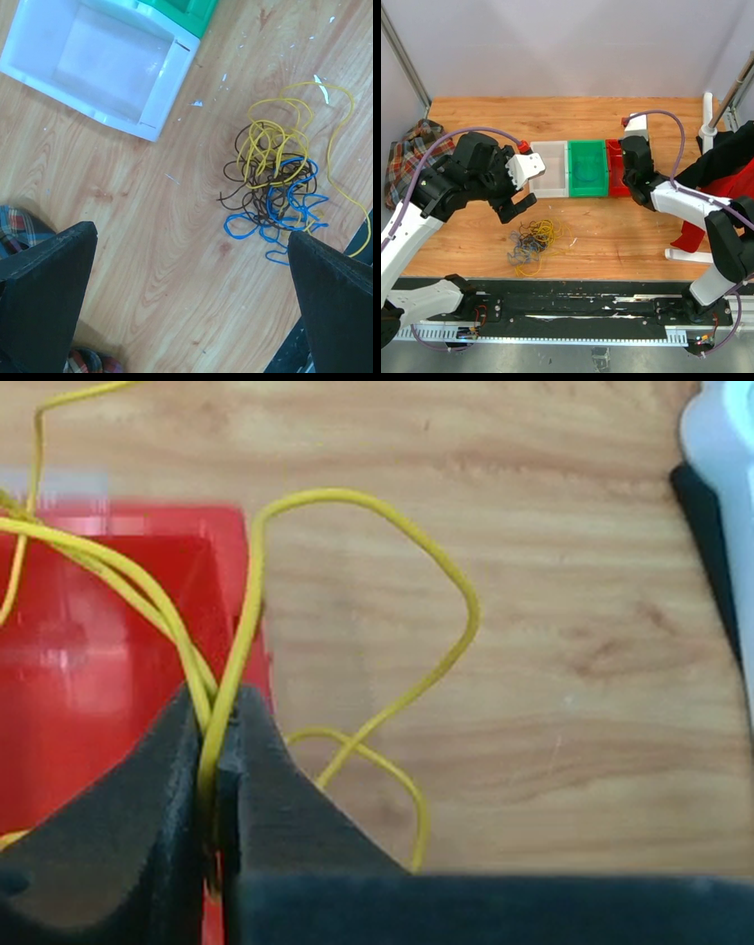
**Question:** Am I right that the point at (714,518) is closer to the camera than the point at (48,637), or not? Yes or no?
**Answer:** no

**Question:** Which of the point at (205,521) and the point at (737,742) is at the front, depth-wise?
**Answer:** the point at (205,521)

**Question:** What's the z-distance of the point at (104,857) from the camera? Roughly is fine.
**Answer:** about 8 cm

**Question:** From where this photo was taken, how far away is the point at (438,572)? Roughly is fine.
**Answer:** about 36 cm

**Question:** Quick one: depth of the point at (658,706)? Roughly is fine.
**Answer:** about 38 cm

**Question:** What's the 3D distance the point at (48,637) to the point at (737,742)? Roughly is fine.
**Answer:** about 26 cm

